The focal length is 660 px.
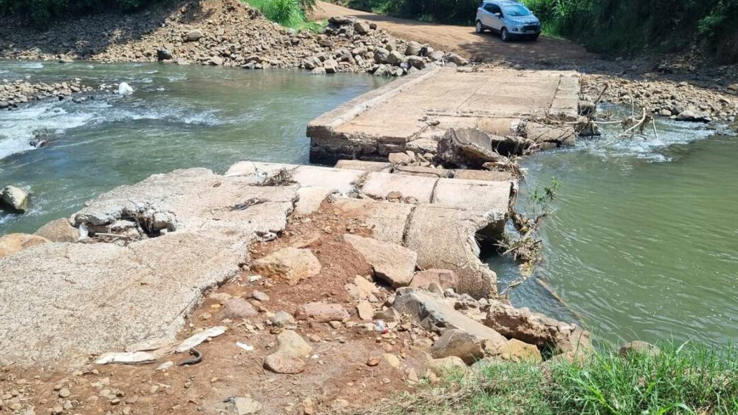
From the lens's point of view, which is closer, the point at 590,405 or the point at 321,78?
the point at 590,405

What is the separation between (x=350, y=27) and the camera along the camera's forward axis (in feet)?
82.3

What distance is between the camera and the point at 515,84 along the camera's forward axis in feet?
48.1

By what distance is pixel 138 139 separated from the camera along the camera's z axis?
1206 cm

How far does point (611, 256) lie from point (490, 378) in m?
3.86

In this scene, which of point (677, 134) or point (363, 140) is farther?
point (677, 134)

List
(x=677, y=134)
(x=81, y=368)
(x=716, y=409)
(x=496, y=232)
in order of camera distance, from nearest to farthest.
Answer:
(x=716, y=409) < (x=81, y=368) < (x=496, y=232) < (x=677, y=134)

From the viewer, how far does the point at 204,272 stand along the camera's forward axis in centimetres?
476

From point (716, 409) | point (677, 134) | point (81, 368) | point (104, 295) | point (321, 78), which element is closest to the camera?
point (716, 409)

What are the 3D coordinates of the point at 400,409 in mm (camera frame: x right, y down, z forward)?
(158, 1002, 3263)

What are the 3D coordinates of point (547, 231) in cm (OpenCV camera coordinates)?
(201, 27, 743)

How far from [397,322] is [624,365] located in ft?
4.92

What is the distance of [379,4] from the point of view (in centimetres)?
3385

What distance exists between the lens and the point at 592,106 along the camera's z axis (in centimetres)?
1290

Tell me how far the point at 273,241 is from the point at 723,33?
17.6 m

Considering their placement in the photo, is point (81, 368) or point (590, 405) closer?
point (590, 405)

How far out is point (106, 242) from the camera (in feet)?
18.0

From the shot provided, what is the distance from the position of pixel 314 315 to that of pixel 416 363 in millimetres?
848

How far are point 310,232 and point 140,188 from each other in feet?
6.65

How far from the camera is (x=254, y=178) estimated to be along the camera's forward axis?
709 cm

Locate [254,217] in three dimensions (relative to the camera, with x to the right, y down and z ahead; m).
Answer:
(-1.02, 0.09, 5.87)

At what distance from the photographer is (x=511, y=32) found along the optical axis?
23.8 m

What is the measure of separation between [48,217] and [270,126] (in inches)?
221
